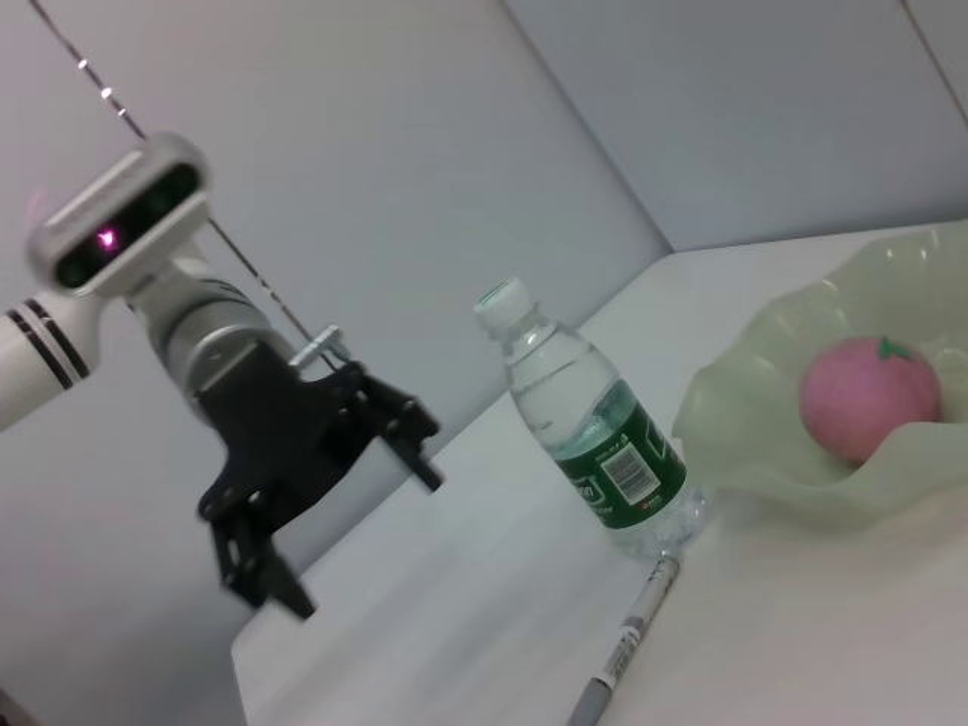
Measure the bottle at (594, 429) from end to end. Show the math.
Real size ≈ 17.9 cm
Endpoints: (493, 289), (679, 548)
Size in pixels = √((679 − 493)² + (548 − 289)²) = 319 px
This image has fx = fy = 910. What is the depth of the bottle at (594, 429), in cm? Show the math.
Distance = focal length × real size / size in pixels = 910 × 17.9 / 319 = 51.1 cm
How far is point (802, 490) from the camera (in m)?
0.41
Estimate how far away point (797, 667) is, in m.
0.39
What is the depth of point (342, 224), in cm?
89.0
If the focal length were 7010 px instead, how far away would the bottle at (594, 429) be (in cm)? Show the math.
Distance = focal length × real size / size in pixels = 7010 × 17.9 / 319 = 393.4 cm
